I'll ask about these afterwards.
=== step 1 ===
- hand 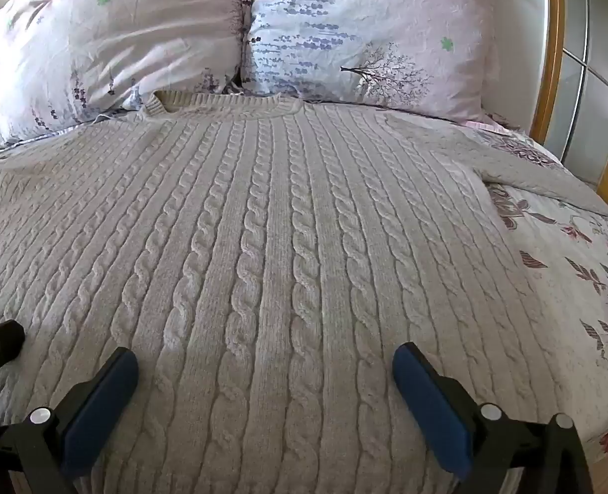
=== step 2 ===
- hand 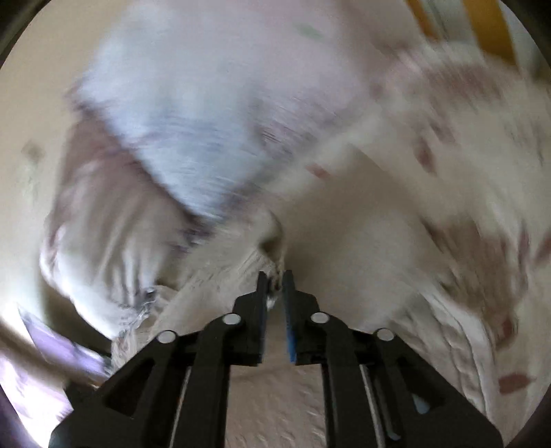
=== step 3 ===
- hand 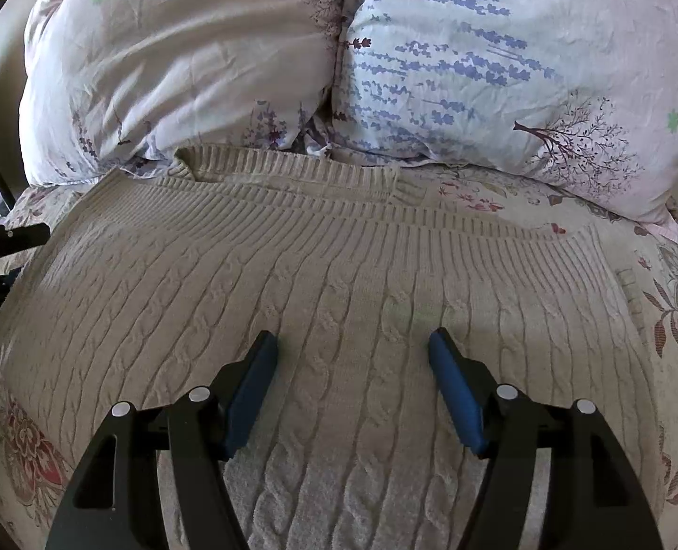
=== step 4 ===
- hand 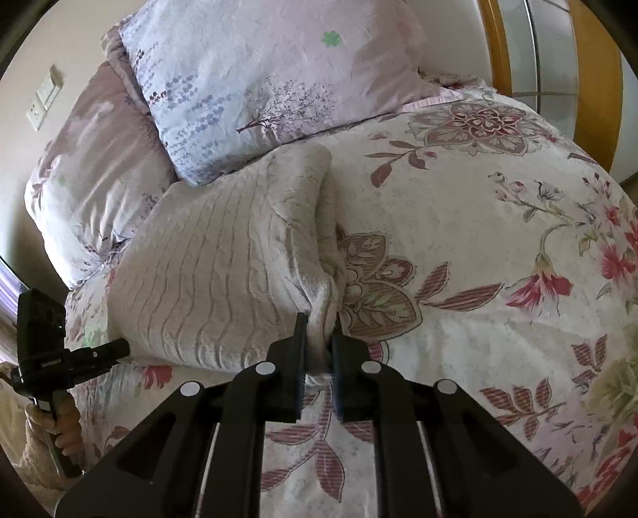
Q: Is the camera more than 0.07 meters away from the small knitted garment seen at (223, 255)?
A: Yes.
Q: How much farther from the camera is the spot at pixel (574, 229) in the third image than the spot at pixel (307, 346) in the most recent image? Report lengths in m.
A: 0.078
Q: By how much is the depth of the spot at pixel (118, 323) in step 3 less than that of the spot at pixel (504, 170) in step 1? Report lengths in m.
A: 0.183
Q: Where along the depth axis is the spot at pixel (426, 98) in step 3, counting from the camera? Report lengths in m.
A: 0.179
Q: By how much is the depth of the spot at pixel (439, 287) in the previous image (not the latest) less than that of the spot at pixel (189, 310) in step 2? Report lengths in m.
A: 0.080
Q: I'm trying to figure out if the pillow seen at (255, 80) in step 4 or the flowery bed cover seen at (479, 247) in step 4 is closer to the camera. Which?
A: flowery bed cover
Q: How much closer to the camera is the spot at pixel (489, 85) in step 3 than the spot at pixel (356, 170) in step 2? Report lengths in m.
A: 0.057
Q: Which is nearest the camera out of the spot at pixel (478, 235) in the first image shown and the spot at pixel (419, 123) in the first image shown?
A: spot at pixel (478, 235) in the first image shown
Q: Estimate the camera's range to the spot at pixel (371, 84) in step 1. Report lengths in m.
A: 0.423
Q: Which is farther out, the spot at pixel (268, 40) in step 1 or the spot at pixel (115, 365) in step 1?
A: spot at pixel (268, 40) in step 1
